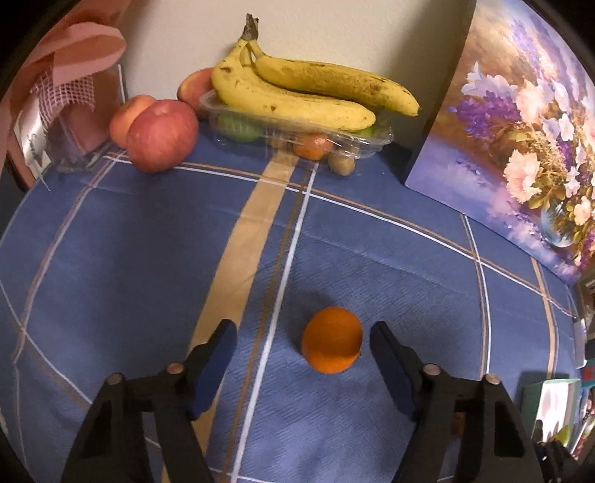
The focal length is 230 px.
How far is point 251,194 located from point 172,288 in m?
0.10

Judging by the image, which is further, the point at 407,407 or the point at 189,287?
the point at 189,287

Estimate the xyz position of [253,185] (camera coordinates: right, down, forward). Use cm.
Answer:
(-4.2, -6.7, 19.0)

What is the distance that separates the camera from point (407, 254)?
183 mm

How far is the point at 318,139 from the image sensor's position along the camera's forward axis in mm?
192

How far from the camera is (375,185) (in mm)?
219

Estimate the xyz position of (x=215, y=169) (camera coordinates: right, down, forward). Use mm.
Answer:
(-82, -87, 194)

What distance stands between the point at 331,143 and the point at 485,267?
0.708ft

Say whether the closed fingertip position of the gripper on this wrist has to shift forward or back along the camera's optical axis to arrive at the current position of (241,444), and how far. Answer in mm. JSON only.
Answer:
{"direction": "back", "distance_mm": 31}

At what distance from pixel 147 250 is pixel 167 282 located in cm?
3.4

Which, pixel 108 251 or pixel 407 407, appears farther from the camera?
pixel 108 251

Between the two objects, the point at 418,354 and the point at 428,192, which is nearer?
the point at 418,354

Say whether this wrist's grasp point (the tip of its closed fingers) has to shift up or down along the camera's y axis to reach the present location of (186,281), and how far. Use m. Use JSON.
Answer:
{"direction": "up", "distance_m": 0.021}

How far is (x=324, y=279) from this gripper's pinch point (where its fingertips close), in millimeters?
39

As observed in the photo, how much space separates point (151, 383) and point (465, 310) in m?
0.23

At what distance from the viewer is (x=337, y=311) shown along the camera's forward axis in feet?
0.40

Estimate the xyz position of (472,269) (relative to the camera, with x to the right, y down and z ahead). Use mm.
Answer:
(180, 9, 191)

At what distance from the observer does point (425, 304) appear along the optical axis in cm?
16.2

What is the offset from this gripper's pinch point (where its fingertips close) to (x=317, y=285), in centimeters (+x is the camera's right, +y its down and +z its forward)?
(1.1, -1.8, 2.5)

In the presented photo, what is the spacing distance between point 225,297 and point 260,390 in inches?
2.47

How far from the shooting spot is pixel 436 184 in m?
0.22

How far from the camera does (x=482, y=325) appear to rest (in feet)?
0.53

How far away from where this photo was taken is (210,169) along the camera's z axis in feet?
0.64

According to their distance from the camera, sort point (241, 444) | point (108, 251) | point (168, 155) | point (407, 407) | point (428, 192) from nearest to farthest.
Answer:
point (407, 407) < point (241, 444) < point (108, 251) < point (168, 155) < point (428, 192)

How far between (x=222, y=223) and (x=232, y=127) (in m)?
0.10

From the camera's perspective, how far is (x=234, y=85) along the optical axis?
15.6 cm

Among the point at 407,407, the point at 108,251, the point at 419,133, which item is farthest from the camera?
the point at 419,133
